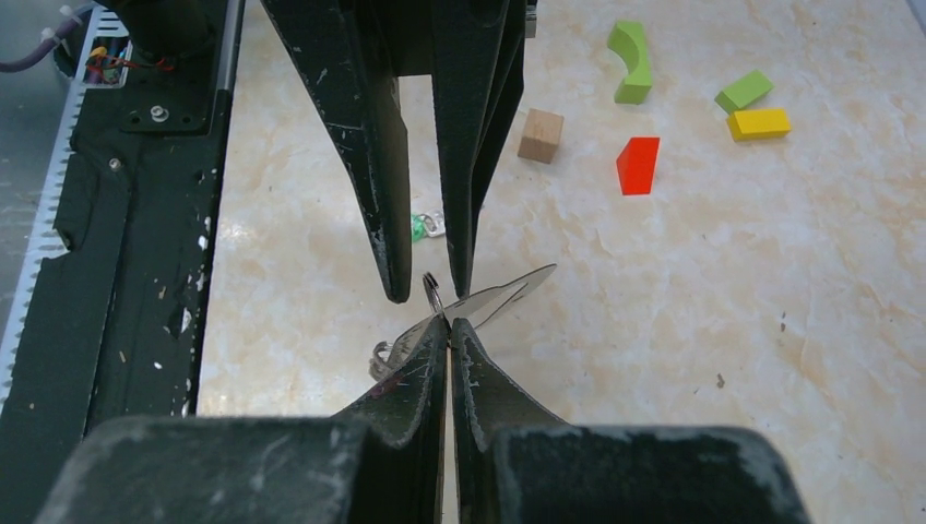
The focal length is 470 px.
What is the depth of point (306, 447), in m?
0.032
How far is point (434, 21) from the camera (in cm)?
10.0
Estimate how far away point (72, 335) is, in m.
0.327
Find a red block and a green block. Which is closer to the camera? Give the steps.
Red block: pixel (641, 150), depth ≈ 38.8 cm
Green block: pixel (750, 87), depth ≈ 44.0 cm
Comparison: 38.8 < 44.0
Closer: red block
